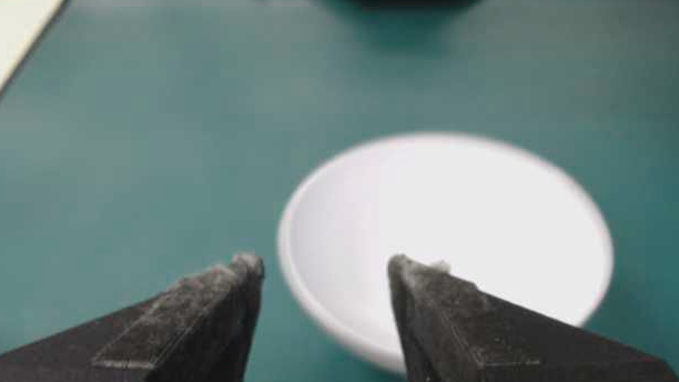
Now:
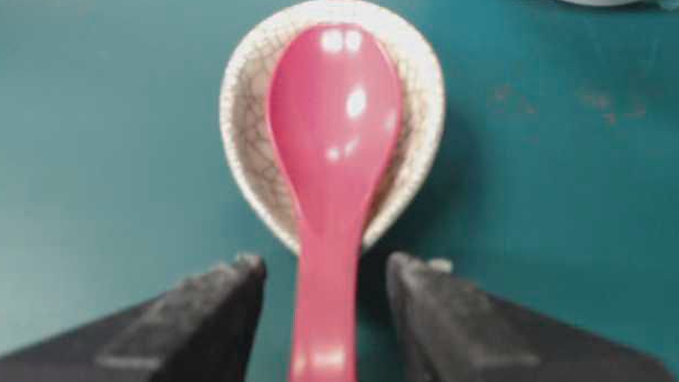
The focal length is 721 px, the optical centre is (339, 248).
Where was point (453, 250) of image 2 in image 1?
out of view
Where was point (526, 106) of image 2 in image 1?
out of view
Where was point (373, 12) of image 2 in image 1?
out of view
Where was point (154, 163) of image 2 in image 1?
out of view
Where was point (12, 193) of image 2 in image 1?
out of view
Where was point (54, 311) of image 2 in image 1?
out of view
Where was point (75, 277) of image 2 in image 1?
out of view
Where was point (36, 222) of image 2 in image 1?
out of view
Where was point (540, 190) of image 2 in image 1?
out of view
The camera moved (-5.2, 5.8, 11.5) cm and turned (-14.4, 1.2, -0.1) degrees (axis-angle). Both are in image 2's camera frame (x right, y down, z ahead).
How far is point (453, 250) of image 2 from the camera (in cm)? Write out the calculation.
Match in image 1: out of view, so can't triangulate
Estimated depth ≈ 20.9 cm
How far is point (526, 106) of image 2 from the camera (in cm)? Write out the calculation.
Match in image 1: out of view, so can't triangulate
Estimated depth ≈ 23.7 cm
